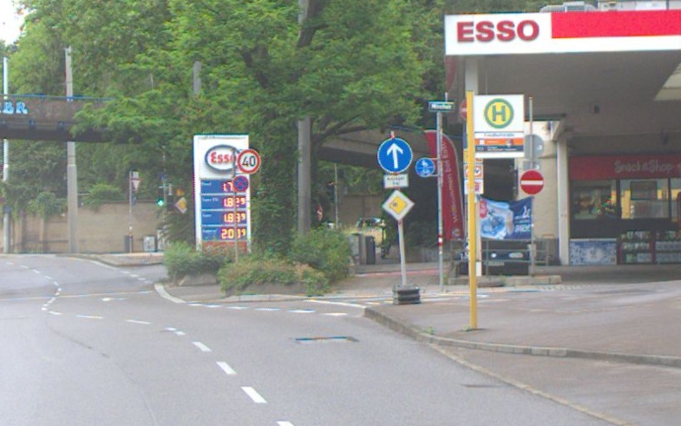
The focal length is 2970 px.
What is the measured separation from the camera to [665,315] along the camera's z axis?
42275 mm

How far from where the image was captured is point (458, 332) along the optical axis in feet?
140

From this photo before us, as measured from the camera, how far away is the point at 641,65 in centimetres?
7742

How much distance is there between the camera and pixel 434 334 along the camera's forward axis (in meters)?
43.6

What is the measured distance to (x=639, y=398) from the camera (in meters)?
29.9

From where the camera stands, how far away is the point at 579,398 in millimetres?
30617

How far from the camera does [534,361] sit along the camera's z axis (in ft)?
121
